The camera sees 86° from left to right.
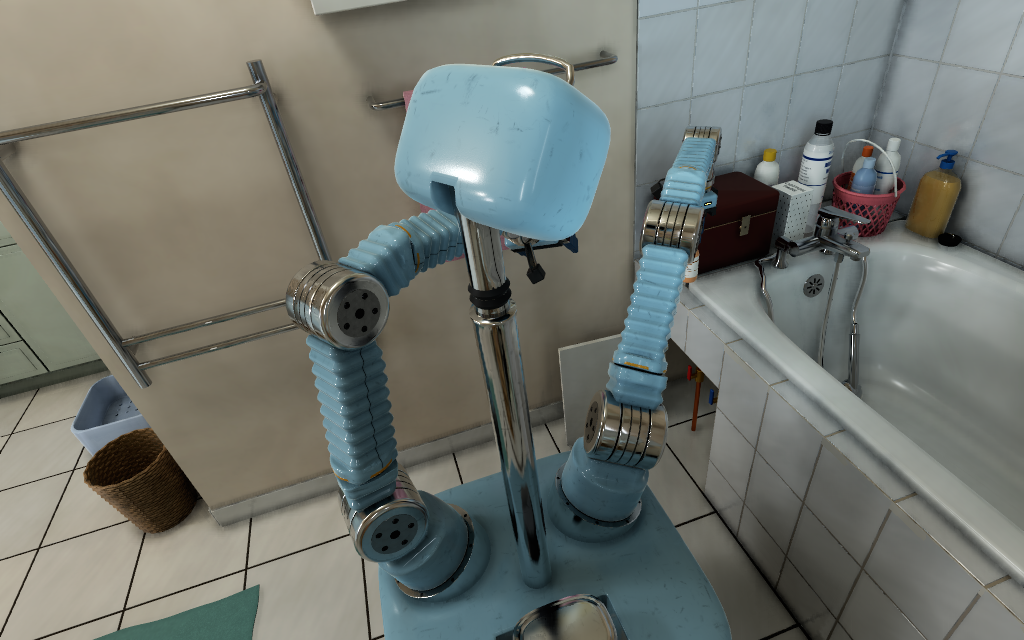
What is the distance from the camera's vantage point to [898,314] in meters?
1.518

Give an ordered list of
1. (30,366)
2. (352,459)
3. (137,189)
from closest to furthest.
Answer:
(352,459)
(137,189)
(30,366)

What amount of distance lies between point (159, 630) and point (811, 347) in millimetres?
1923

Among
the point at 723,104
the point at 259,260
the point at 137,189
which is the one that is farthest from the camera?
the point at 723,104

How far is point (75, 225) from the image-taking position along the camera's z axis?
112.7 cm

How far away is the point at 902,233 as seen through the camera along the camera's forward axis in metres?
1.509

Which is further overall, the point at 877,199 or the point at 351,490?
the point at 877,199

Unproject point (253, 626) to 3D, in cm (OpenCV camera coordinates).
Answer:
(-66.9, 79.3, 141.7)

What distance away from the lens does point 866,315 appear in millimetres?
1552

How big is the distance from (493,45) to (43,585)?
193.9cm

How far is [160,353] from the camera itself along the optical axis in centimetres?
133.0

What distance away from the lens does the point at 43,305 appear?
2142 mm

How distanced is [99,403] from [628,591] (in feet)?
7.092

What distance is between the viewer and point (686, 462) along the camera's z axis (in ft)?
5.488

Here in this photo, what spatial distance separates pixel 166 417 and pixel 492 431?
3.041 feet

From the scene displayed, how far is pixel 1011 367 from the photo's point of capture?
4.305ft

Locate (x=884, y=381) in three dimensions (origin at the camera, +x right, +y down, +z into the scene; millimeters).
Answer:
(1068, 176, 1571)

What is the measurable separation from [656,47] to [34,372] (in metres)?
2.665

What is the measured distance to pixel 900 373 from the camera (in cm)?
155.0

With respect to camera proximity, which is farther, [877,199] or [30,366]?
[30,366]

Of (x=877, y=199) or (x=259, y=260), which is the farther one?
(x=877, y=199)

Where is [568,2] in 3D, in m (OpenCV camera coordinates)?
(0.122, -0.685, 1.182)

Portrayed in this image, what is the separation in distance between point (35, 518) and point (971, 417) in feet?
9.174
